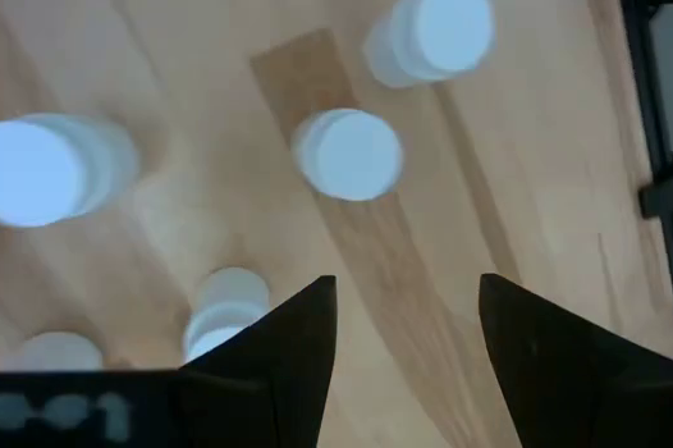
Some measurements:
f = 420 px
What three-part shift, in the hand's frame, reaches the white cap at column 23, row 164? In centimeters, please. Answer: 12.7 centimetres to the left, 2.7 centimetres up, 3.7 centimetres forward
